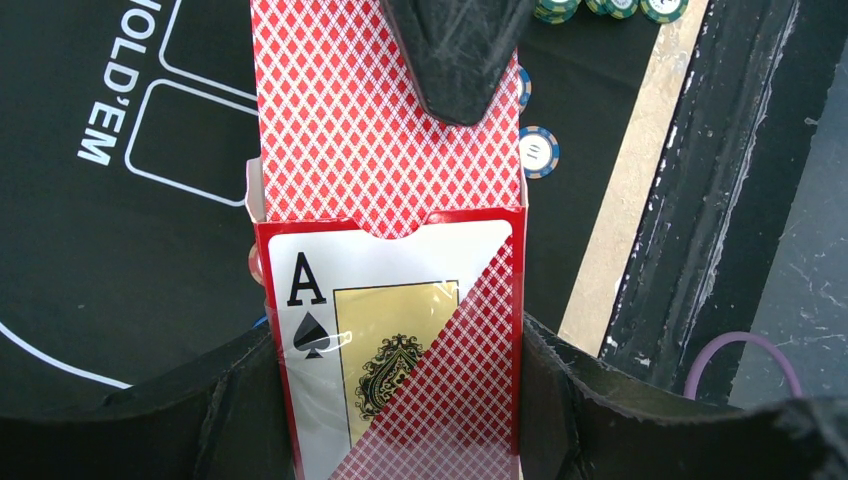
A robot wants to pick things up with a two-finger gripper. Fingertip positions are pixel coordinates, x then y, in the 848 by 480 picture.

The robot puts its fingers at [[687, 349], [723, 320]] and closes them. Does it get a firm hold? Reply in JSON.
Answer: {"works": false, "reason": "finger_hits_object"}

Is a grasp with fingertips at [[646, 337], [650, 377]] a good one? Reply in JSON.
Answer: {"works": false, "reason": "misses"}

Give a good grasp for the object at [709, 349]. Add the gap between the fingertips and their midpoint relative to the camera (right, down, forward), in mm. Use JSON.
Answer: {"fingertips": [[699, 308], [708, 367]], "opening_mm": 46, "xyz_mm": [209, 72, 326]}

